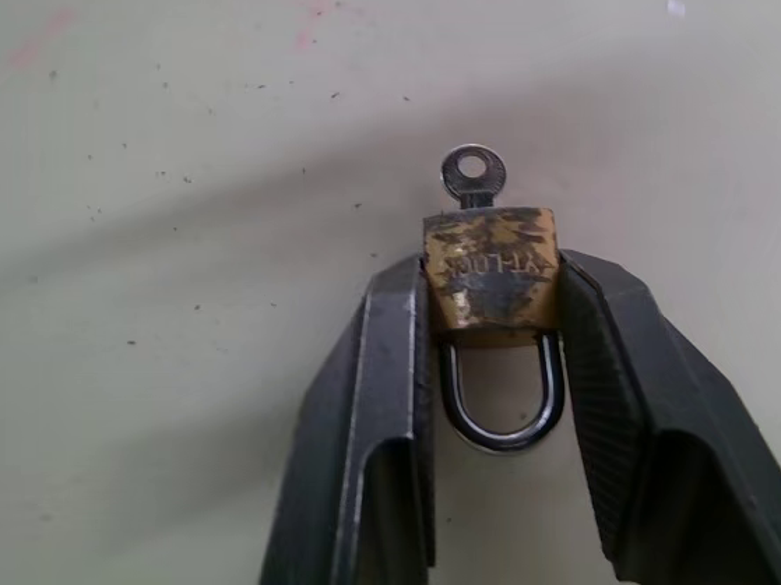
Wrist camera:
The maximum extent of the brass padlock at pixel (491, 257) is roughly 5.4 centimetres.
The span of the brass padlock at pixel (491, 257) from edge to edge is 2.0 centimetres.
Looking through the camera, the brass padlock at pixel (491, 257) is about 9.2 centimetres away.
